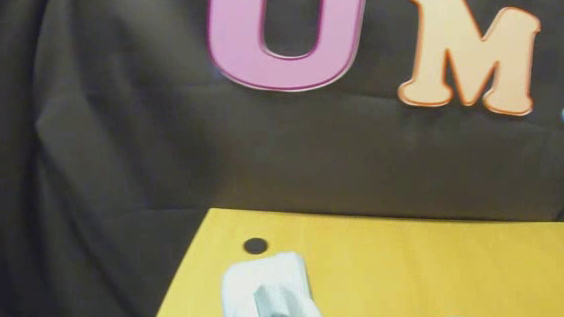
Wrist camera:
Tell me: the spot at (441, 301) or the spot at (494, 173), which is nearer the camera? The spot at (441, 301)
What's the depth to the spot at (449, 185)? 26.7 inches
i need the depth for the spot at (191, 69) 23.3 inches
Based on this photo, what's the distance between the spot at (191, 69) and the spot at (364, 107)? 13.7 inches
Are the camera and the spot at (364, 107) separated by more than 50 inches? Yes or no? No
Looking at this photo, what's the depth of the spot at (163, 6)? 20.8 inches
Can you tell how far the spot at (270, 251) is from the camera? 24.6 inches
